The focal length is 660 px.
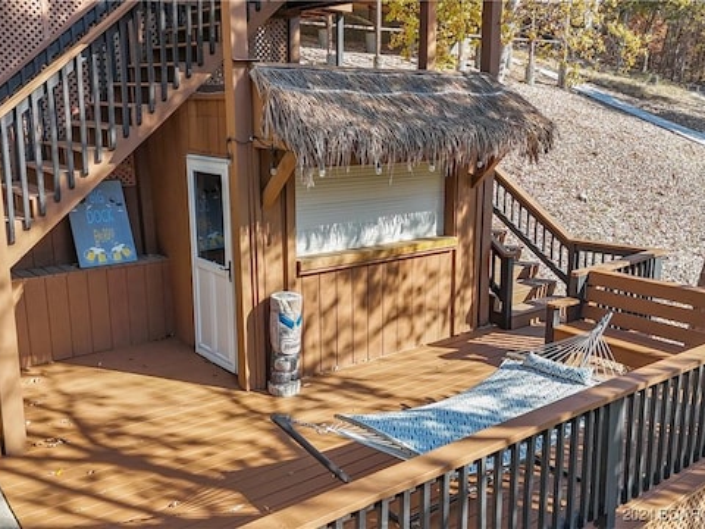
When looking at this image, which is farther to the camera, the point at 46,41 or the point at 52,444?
the point at 46,41

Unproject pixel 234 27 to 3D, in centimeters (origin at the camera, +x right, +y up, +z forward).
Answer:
(-85, 171, 469)

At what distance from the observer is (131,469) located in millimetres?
4066

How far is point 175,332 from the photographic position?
6507 mm

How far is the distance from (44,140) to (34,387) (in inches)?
87.3

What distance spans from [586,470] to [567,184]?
11.4 metres

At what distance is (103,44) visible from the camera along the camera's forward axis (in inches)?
234

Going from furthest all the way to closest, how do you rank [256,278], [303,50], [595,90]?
1. [595,90]
2. [303,50]
3. [256,278]

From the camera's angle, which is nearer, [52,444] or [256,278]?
[52,444]

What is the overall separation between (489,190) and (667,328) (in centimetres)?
232

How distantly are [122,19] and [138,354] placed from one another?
294 centimetres

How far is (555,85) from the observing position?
70.5 feet

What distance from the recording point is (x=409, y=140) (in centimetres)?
507

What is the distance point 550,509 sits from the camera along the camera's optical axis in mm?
3613

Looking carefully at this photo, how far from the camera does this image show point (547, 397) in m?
4.08

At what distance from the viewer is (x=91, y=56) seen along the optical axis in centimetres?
511

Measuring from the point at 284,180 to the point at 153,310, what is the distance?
235cm

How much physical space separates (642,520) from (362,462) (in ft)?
5.38

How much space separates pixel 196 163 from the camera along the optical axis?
555cm

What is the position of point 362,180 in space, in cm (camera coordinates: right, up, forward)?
(8, 76, 590)

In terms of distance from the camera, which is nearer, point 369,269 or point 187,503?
point 187,503

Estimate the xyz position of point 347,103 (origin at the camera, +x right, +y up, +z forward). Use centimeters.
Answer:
(-4, 123, 504)

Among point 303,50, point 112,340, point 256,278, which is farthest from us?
point 303,50
